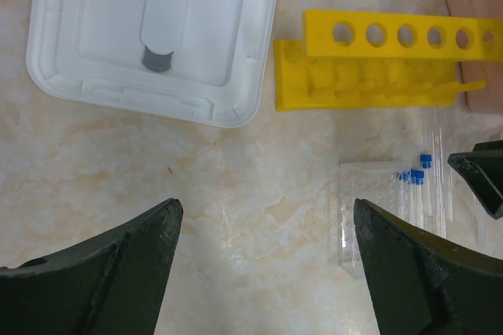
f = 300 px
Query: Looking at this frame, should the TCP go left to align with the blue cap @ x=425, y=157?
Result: no
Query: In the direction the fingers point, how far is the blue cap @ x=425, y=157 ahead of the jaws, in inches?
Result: around 7.1 inches
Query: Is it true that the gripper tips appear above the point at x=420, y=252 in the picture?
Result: yes
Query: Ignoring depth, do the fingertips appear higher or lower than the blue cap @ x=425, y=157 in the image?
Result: lower
